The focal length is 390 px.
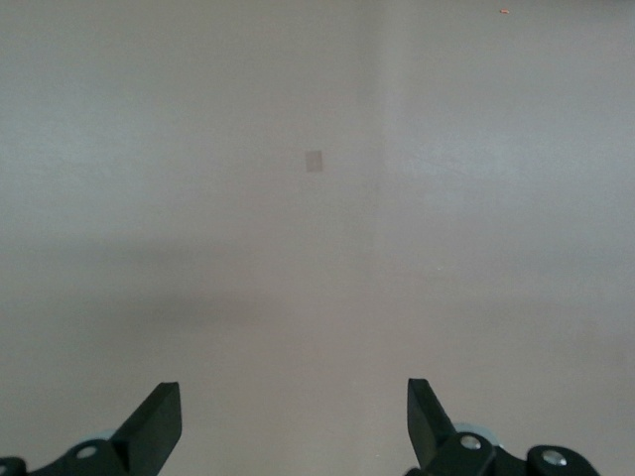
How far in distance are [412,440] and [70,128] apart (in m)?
0.594

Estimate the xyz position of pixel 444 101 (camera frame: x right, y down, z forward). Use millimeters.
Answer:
(176, -200, 544)

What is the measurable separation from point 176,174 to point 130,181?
0.218ft

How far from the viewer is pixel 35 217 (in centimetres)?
54.7

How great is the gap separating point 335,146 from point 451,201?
0.618ft

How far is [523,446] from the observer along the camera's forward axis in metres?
0.620

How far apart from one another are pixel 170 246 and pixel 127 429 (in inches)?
18.71

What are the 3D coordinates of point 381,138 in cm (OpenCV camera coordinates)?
(8.7, -14.8, 54.8)

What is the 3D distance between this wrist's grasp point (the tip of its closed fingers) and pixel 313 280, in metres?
0.408

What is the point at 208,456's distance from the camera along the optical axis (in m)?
0.605

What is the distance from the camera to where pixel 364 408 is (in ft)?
1.977

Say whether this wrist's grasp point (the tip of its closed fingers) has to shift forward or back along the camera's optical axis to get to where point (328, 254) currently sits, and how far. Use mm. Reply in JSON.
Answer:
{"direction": "forward", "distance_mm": 404}

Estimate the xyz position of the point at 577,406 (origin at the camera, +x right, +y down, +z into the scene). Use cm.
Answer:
(41.4, 26.4, 61.3)

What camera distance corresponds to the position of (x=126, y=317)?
0.571 metres

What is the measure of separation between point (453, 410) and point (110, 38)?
74.4cm

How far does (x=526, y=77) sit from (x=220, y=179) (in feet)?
1.508

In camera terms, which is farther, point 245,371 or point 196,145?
point 245,371

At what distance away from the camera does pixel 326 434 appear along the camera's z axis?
60.7cm

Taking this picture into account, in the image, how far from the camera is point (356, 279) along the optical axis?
574 millimetres

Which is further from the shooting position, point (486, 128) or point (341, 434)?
point (341, 434)

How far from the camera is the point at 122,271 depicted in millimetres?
562

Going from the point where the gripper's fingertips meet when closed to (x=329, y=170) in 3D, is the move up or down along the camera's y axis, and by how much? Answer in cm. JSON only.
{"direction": "up", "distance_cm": 16.6}

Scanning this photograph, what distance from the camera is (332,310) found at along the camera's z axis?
0.579 metres

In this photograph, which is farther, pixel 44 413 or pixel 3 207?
pixel 44 413

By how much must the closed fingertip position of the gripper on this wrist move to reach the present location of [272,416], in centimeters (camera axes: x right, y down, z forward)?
(-6.5, 21.0, 43.5)
